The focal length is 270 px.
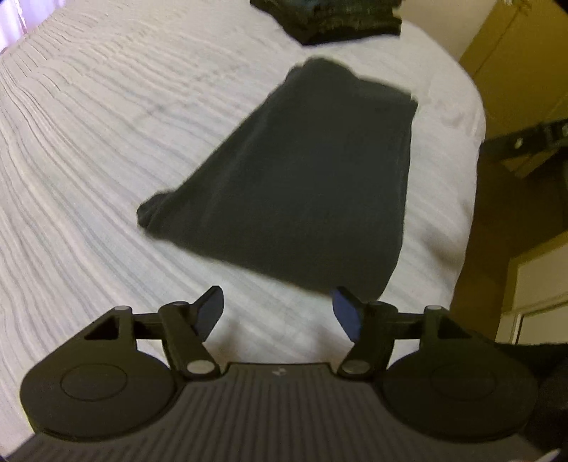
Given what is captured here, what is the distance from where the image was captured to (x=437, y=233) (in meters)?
0.32

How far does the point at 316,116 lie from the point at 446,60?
61.2 cm

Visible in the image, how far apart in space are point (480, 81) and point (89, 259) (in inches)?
76.48

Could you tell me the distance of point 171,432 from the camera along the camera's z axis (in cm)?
4.0

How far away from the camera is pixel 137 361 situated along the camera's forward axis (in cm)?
6.1

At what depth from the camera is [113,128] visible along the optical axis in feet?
1.02

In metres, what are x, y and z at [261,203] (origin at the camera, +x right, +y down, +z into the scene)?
(-0.024, -0.037, 0.280)

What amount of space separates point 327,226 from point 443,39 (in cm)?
175.2

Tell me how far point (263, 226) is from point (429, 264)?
0.21 meters

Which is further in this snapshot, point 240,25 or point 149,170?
point 240,25

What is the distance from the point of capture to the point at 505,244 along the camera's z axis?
1.28m

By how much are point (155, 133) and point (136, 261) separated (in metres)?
0.18

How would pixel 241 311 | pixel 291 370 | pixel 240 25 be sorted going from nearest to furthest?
pixel 291 370
pixel 241 311
pixel 240 25

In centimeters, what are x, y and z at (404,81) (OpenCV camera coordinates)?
(24.5, -32.0, 43.3)

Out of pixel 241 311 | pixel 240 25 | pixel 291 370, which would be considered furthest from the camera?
pixel 240 25

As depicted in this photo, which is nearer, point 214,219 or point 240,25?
point 214,219

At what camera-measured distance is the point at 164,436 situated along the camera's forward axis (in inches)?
1.52

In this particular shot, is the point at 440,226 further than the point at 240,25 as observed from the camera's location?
No

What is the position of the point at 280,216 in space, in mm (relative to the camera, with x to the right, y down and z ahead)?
(-3, -23, 277)

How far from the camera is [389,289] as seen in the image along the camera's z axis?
285 millimetres

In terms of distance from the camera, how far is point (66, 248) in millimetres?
244

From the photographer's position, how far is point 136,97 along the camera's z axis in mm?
337

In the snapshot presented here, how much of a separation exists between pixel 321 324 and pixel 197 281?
0.430ft
